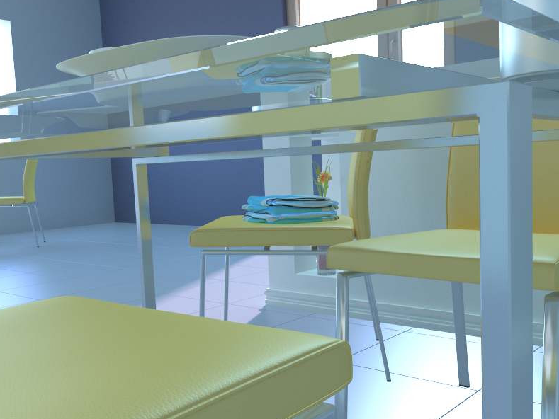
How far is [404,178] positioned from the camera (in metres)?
1.95

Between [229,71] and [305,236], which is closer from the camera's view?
[229,71]

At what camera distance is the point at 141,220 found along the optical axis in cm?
154

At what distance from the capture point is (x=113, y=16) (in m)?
6.51

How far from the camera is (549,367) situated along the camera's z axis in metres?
0.84

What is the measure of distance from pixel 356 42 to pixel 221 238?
1.17 m

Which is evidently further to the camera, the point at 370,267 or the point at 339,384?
the point at 370,267

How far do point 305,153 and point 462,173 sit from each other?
355mm

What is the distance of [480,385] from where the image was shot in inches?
55.9

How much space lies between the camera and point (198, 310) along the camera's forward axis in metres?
2.33

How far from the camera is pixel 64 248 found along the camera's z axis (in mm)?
4524

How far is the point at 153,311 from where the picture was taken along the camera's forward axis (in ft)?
2.07

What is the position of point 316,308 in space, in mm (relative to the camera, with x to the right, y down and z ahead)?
(130, 351, 2200)

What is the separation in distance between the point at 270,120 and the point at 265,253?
3.55 feet

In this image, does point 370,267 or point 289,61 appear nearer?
point 289,61

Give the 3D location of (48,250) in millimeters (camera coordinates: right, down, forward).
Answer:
(-1642, 291, 4481)

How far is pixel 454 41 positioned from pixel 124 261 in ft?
11.7

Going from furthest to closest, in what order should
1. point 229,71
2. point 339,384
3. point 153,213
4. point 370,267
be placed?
point 153,213 → point 370,267 → point 339,384 → point 229,71

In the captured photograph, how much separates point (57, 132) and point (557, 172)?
89 centimetres

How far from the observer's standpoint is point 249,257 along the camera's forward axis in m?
3.64

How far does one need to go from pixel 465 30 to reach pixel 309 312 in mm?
1965

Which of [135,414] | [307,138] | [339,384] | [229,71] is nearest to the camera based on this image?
[135,414]

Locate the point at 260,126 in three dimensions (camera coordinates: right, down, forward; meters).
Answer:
(-0.01, -0.05, 0.40)
